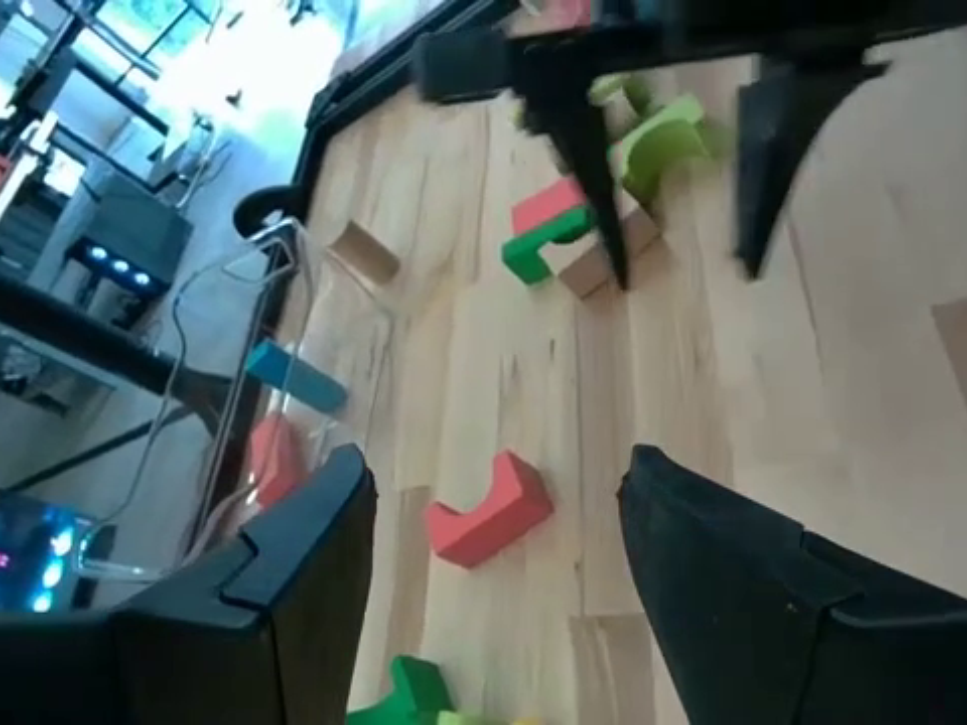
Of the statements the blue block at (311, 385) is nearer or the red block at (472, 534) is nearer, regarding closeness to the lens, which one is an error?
The blue block is nearer.
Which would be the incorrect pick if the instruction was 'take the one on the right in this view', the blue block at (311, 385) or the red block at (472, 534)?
The blue block.
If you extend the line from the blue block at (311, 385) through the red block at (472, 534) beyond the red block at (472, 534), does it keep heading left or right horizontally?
Right.
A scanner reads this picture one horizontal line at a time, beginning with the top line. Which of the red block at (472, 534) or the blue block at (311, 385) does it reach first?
The blue block.
